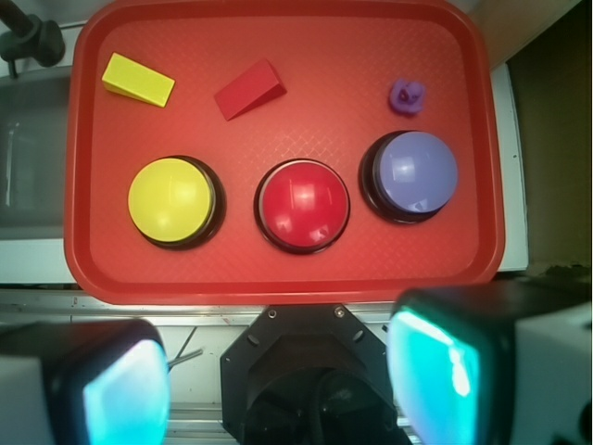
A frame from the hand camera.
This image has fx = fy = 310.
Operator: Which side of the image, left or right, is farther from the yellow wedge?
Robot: Right
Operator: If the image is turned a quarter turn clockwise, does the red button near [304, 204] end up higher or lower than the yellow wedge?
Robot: Lower
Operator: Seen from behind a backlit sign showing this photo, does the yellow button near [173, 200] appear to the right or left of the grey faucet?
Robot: Left
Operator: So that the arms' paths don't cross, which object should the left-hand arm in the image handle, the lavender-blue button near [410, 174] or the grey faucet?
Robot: The grey faucet
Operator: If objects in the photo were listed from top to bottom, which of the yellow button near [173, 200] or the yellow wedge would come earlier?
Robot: The yellow wedge
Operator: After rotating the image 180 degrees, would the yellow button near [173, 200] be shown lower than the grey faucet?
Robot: No
